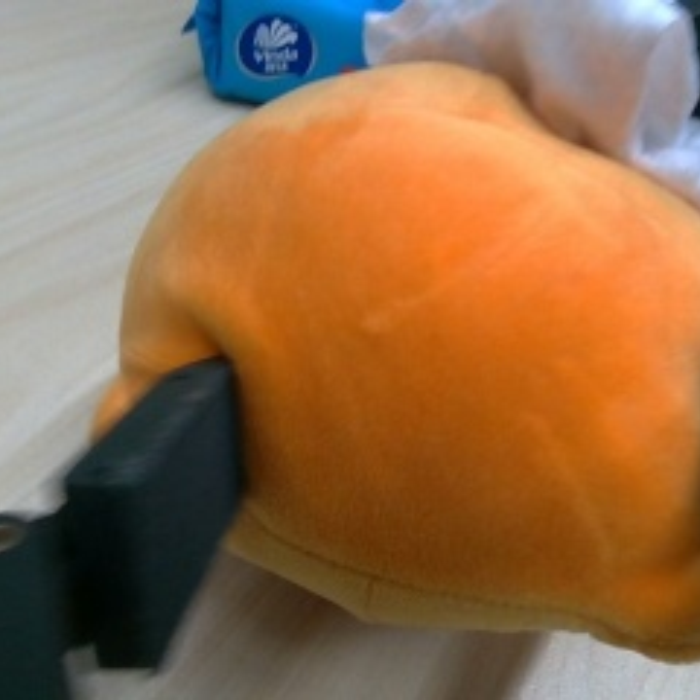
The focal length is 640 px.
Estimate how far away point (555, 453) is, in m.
0.078
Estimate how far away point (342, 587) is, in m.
0.091
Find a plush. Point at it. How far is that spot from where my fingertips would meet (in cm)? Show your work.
Where the fingertips would meet: pixel (467, 392), depth ≈ 11.4 cm
Plush: pixel (453, 336), depth ≈ 7.9 cm
Forward = object depth - fingertip depth = 7.9 - 11.4 = -3.5 cm
Right of the fingertips ≈ -0.5 cm
Down from the fingertips ≈ -0.9 cm
Total distance = √(forward² + right² + down²) = √((-3.5)² + (-0.5)² + (-0.9)²) = 3.6 cm
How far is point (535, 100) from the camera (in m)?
0.107
